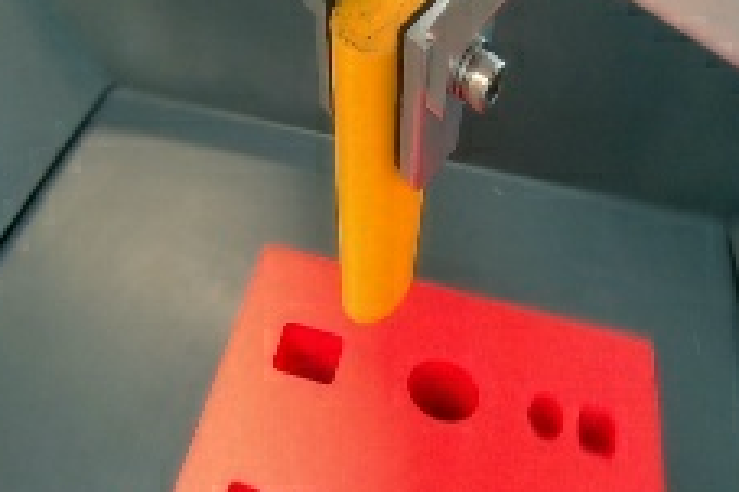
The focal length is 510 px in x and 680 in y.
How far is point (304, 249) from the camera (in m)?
0.382
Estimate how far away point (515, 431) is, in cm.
25.7
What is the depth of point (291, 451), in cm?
25.7
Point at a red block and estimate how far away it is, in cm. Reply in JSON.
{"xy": [506, 454], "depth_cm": 25.2}
